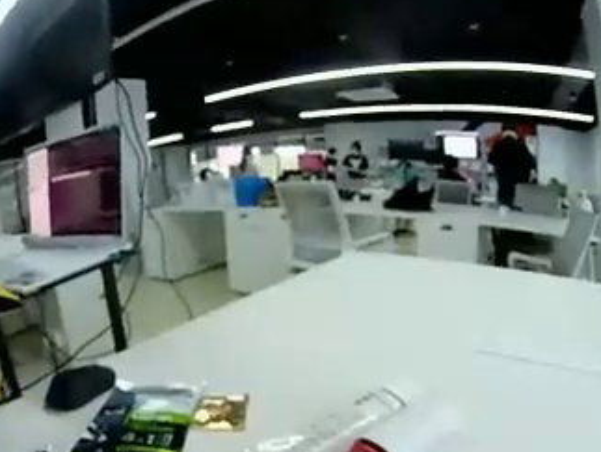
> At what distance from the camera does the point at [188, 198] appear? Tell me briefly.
The point at [188, 198] sits 3.500 m from the camera.
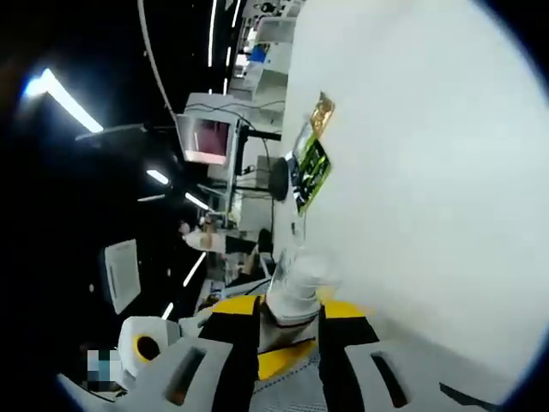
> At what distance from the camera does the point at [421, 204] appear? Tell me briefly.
The point at [421, 204] sits 0.095 m from the camera.
